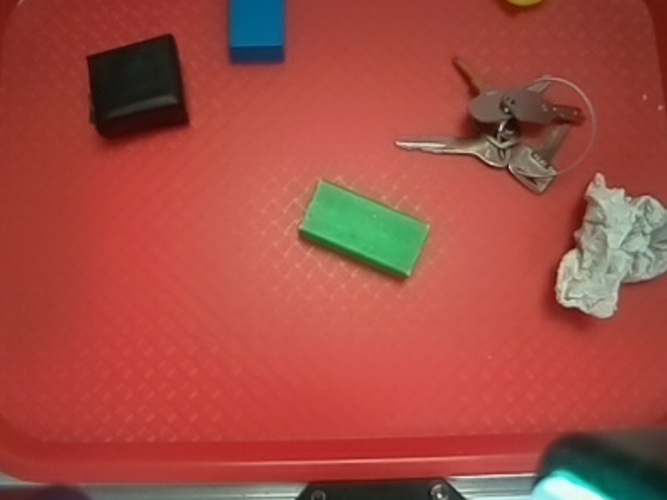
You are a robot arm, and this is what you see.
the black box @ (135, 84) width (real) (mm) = 48
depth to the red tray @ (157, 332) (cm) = 28.9
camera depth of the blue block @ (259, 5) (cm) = 29.6
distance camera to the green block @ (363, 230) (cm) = 28.3
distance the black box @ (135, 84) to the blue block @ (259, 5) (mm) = 80
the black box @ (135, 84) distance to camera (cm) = 27.8
